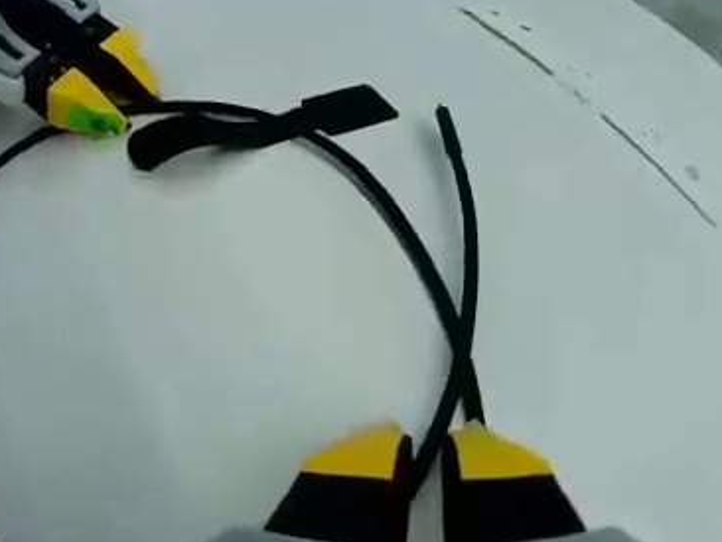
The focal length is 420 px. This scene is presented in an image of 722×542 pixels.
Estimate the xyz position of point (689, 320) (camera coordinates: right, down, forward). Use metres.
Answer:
(0.170, 0.031, 0.168)

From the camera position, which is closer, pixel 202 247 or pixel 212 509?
pixel 212 509

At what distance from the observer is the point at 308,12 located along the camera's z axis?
0.280 metres

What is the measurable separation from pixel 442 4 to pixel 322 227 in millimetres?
294

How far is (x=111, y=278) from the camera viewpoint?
14.5 cm

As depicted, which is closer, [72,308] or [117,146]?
[72,308]

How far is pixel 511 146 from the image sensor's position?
0.219 metres

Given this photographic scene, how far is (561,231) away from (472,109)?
0.097m

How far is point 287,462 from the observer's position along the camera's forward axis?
4.76 inches

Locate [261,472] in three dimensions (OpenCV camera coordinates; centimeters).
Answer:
(-3.3, 6.3, 11.8)

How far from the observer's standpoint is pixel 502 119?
23.3 cm

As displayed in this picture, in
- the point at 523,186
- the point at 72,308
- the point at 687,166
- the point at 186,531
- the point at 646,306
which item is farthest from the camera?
the point at 687,166

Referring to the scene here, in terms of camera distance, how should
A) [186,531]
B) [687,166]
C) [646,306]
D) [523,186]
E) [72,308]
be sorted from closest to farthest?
[186,531] < [72,308] < [646,306] < [523,186] < [687,166]

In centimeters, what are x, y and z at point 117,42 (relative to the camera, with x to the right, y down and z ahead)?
(-14.3, -12.1, 17.8)

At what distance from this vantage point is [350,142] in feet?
0.659

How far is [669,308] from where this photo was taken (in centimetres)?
17.0

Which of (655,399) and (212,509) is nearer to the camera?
(212,509)

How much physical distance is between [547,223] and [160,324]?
178mm

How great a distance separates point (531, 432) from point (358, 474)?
0.262 ft

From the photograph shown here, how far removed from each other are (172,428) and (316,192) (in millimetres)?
114

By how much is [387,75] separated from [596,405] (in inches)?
8.58

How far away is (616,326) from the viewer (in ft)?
0.530

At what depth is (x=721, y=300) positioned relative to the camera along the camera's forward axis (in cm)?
17.8
